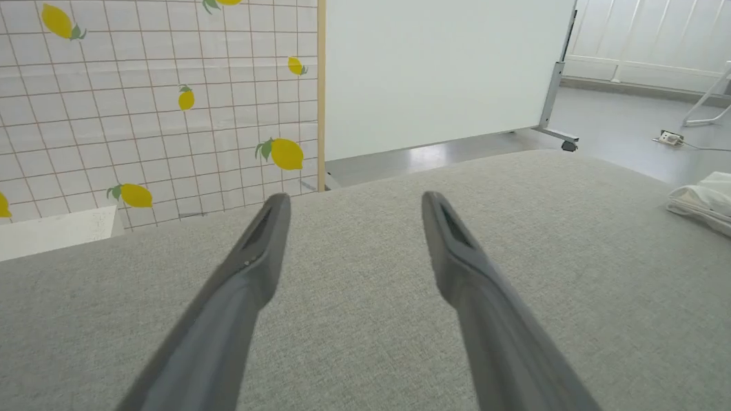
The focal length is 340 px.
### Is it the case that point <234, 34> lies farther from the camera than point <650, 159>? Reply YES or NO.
NO

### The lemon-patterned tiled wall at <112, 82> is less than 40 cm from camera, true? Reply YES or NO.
NO

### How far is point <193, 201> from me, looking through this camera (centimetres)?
77 cm

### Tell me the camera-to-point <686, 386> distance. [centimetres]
19 cm

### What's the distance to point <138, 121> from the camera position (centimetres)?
63 cm

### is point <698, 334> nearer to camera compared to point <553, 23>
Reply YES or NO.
YES

